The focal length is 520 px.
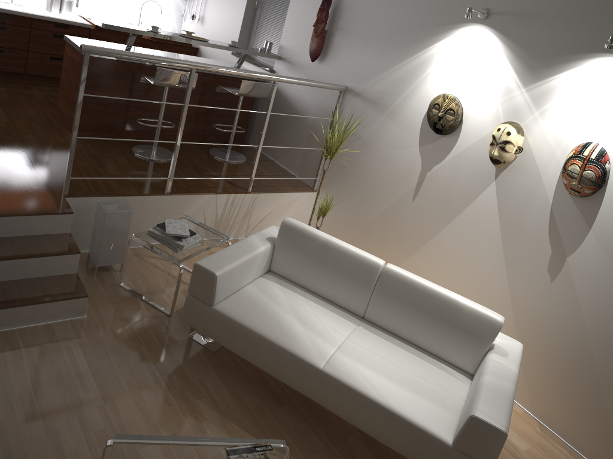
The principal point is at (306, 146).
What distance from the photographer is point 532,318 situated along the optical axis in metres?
3.38

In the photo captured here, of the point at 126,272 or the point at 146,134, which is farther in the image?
the point at 146,134

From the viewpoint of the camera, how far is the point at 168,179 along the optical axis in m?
4.06

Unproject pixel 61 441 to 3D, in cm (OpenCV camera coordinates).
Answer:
(-109, 132, 233)

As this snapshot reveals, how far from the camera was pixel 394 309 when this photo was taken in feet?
10.2

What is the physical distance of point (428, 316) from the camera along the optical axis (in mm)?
3030

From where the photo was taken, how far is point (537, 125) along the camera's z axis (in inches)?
134

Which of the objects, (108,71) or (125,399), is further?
(108,71)

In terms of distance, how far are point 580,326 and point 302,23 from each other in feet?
11.9

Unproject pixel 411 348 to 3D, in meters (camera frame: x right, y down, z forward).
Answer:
(0.61, 1.17, 3.02)

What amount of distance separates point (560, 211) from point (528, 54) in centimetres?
104

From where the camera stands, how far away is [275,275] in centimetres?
343

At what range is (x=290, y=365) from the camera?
2733 millimetres

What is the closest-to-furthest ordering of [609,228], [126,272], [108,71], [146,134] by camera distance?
[609,228] < [126,272] < [108,71] < [146,134]

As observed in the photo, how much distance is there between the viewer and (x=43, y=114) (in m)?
5.11

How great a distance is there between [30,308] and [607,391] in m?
3.32

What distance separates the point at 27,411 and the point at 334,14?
12.7 feet

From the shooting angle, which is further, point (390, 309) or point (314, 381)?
point (390, 309)

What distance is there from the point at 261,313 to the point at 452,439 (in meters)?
1.15

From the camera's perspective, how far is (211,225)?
14.6 feet

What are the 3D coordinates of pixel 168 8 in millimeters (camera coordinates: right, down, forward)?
(-1906, -1905, 7242)

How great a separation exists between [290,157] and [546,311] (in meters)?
2.84

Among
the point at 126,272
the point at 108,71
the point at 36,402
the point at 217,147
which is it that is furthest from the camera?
the point at 217,147
